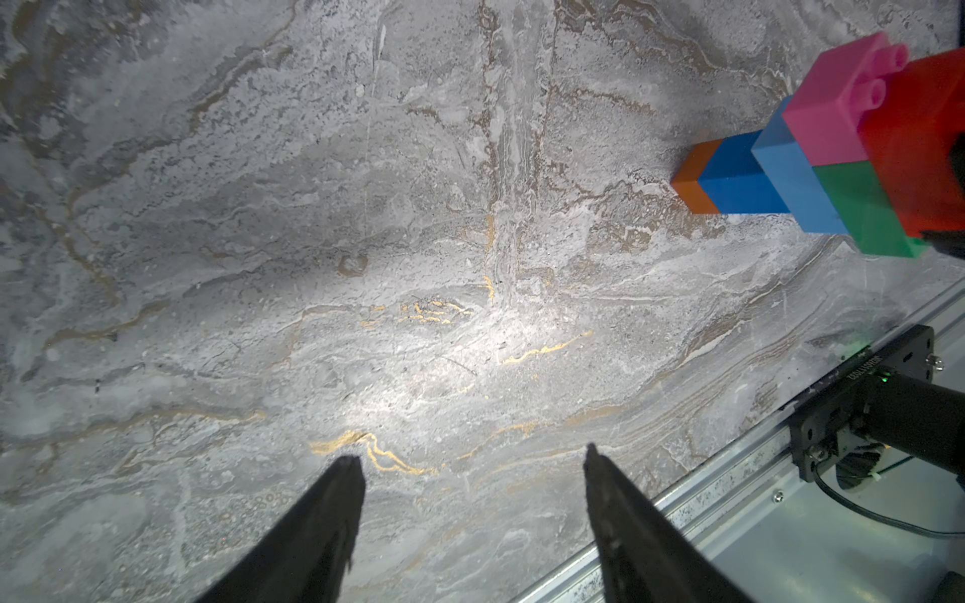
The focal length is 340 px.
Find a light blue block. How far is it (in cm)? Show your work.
Location: (779, 154)
Edge pixels: (770, 120), (817, 233)
Apparent size = sqrt((817 - 770)**2 + (233 - 120)**2) = 122 px
Actual size ~ 5.9 cm
Distance = focal length * actual size / apparent size = 340 * 5.9 / 122 = 16.4 cm
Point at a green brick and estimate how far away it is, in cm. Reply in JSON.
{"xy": [849, 181], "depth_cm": 14.1}
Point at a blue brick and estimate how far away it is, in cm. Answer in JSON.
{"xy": [735, 183], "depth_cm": 18.7}
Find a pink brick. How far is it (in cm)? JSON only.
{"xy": [842, 86], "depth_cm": 12.4}
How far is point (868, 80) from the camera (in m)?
0.123
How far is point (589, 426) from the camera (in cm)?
23.6
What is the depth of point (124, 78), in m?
0.134
